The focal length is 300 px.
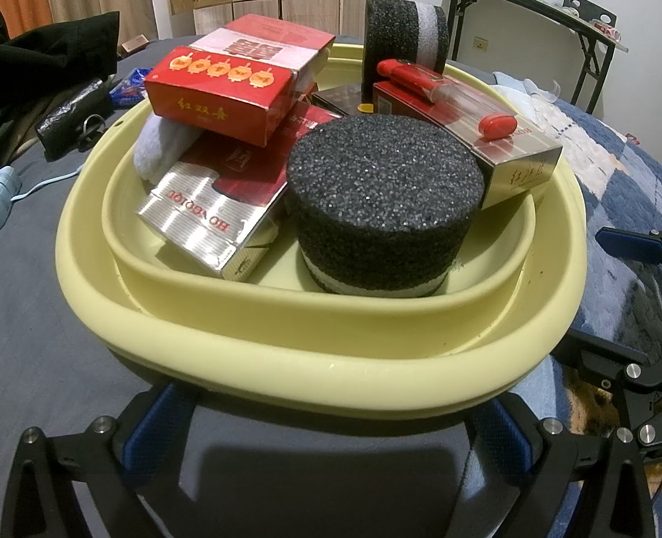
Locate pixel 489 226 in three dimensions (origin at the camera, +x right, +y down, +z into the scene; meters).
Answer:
(0.075, -0.021, 0.128)

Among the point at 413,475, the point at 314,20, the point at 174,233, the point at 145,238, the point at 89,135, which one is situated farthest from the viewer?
the point at 314,20

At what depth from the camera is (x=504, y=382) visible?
6.7cm

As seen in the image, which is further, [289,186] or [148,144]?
[148,144]

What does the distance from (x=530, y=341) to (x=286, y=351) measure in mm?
68

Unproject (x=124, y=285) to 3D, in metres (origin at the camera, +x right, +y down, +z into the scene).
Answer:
(-0.091, 0.007, 0.111)

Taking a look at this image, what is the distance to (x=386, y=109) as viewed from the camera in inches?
5.49

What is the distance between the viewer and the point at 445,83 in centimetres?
12.1

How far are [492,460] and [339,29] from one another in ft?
5.986

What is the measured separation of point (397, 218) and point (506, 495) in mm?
108

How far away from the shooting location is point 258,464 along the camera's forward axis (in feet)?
0.289

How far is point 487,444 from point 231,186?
0.138 meters

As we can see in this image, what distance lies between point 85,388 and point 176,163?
111 mm

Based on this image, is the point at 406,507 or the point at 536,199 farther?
the point at 536,199

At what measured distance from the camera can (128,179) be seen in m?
0.133

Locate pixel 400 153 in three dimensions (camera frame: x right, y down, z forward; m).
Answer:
(0.022, -0.036, 0.089)

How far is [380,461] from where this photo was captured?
89mm

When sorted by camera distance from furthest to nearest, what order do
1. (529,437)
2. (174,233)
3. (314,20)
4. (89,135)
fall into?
(314,20), (89,135), (174,233), (529,437)

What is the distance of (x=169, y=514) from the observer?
73 millimetres

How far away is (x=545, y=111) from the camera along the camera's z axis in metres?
0.218

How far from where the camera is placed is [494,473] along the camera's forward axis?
3.16 inches

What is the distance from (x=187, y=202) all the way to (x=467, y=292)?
109 mm

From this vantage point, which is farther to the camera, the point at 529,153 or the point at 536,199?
the point at 536,199
